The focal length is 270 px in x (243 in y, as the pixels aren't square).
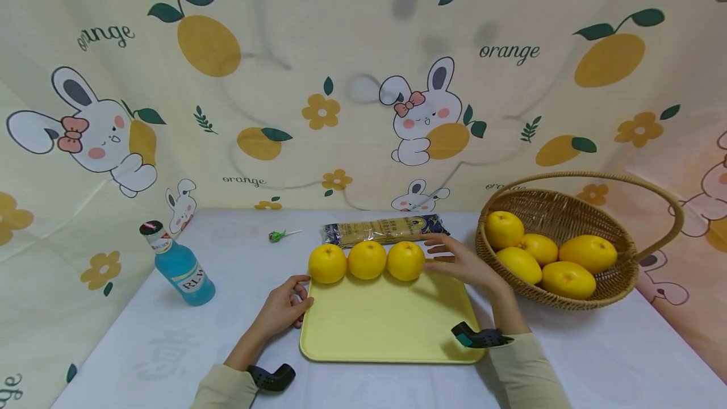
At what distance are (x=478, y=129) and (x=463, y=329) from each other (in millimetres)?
393

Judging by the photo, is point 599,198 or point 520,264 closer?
point 520,264

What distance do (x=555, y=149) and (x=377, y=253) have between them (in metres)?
0.446

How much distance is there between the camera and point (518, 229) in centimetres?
52.4

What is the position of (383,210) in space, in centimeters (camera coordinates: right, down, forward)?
(7.2, 1.7, 73.1)

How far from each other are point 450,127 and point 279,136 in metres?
0.329

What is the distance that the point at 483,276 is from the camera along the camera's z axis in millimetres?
423

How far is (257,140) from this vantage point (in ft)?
1.760

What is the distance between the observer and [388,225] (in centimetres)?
64.4

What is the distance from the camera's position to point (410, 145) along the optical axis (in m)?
0.546

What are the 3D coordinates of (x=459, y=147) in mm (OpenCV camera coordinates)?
(208, -128, 554)

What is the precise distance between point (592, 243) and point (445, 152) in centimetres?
32.1

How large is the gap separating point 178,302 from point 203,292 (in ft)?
0.195

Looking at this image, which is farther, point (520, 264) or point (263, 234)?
point (263, 234)

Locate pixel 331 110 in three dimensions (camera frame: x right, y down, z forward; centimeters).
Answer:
(-4.8, -18.9, 49.5)

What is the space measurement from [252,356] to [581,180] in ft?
2.596

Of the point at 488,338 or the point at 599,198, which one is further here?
the point at 599,198

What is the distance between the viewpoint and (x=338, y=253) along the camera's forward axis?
0.519 metres

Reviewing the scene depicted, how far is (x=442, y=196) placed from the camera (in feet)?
2.227

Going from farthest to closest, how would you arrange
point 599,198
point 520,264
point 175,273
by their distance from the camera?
point 599,198, point 520,264, point 175,273

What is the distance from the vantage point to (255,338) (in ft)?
1.345

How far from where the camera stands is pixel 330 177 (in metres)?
0.630

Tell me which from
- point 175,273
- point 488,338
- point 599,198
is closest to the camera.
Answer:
point 488,338
